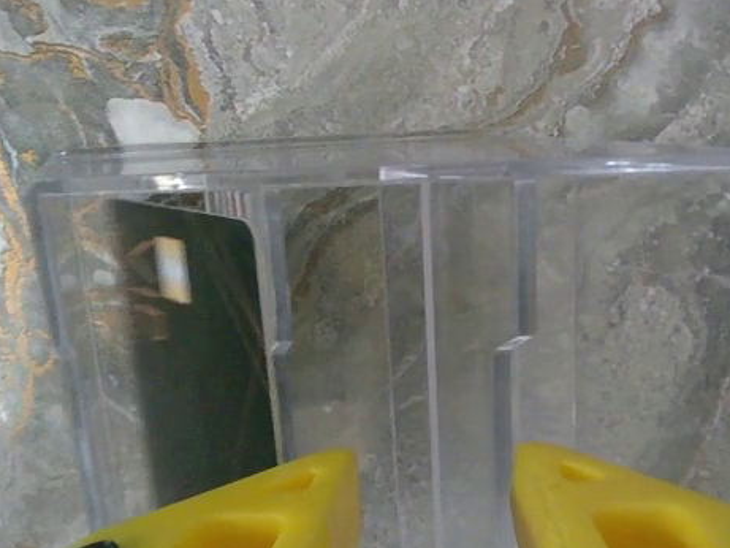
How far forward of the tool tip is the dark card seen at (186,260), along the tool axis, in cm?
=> That'd be 4.4 centimeters.
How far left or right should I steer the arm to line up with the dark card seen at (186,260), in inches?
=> About 2.0 inches left, I think.
